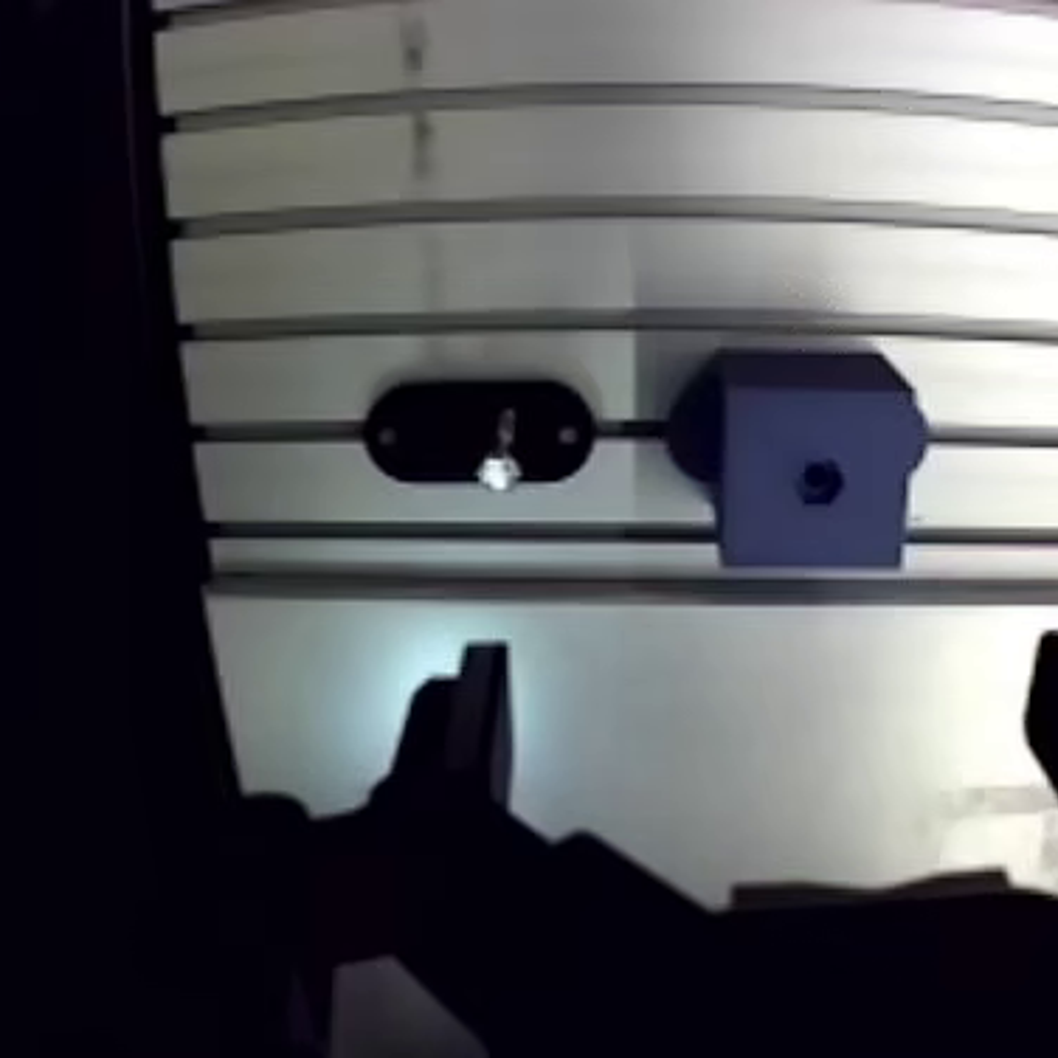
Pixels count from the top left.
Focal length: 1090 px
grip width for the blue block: 8 centimetres.
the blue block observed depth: 41 centimetres.
